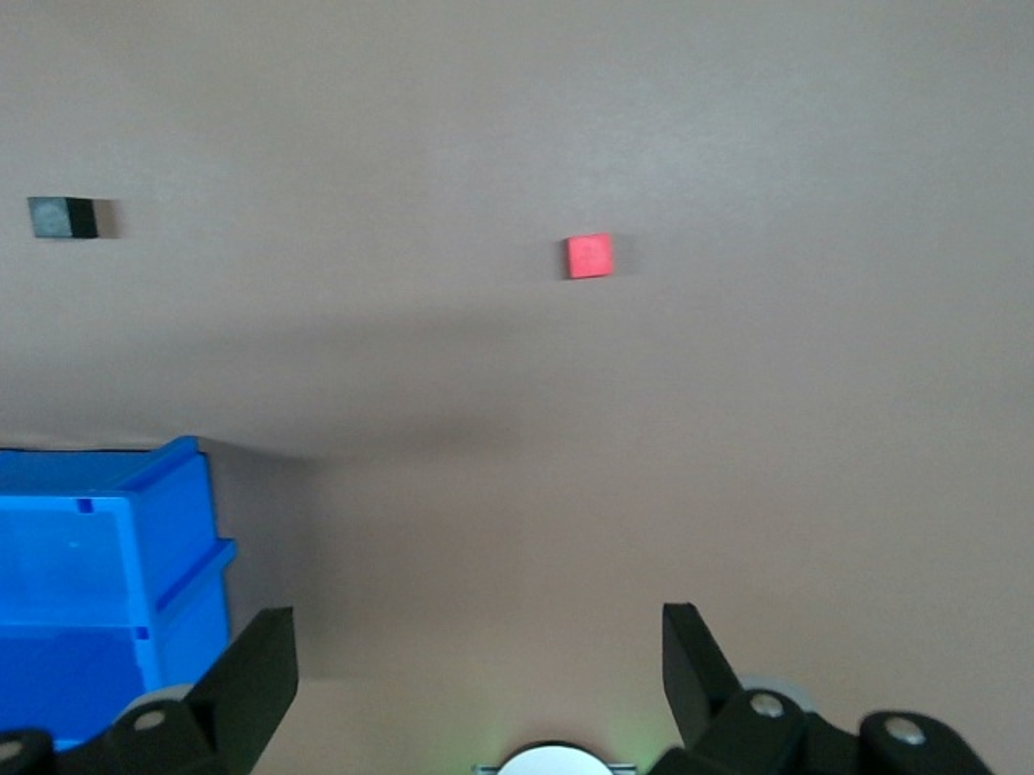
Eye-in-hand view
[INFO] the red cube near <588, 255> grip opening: 3.8 cm
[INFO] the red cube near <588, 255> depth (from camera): 54.7 cm
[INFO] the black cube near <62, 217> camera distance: 55.2 cm
